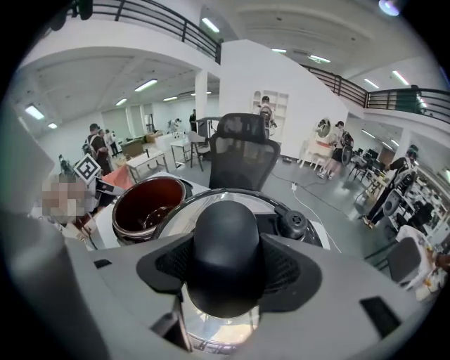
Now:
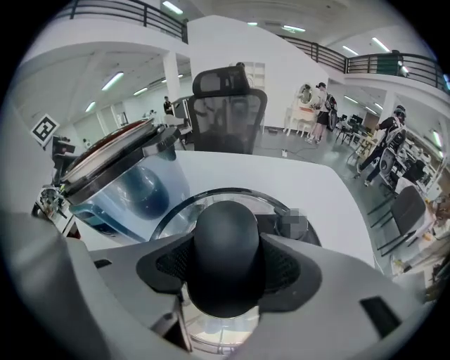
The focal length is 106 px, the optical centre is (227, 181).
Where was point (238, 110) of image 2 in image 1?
[254, 154]
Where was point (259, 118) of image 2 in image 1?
[271, 166]
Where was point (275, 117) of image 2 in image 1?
[291, 148]
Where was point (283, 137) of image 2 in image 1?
[296, 168]
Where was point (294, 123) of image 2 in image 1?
[309, 155]
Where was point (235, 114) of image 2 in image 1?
[250, 157]
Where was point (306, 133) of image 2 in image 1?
[319, 166]
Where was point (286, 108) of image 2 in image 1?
[303, 140]
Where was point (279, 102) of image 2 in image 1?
[297, 133]
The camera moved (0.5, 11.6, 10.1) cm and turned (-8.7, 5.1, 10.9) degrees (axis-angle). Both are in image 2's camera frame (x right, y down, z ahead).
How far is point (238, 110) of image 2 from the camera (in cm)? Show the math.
Same point in image 1: (254, 154)
Lens distortion: too large to triangulate
Depth ~ 53.9 cm
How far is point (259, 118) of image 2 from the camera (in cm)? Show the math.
Same point in image 1: (271, 166)
Lens distortion: too large to triangulate
Depth ~ 52.6 cm
